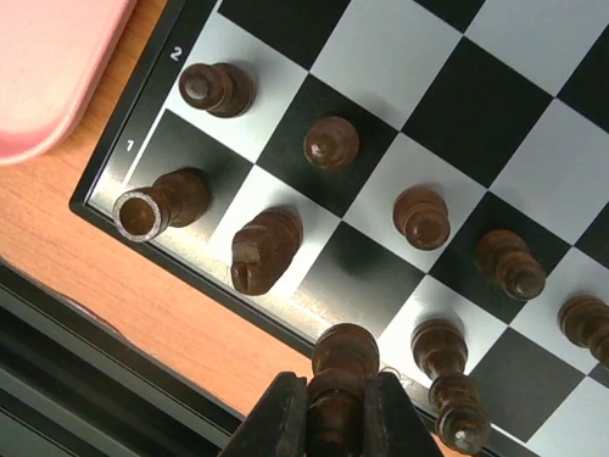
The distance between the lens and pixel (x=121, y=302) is eighteen centimetres.
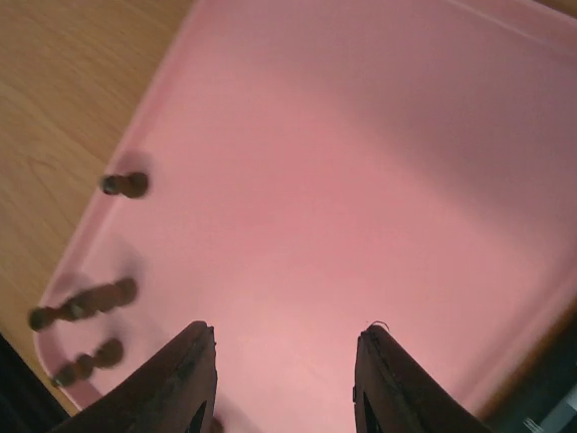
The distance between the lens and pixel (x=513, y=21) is seventeen centimetres.
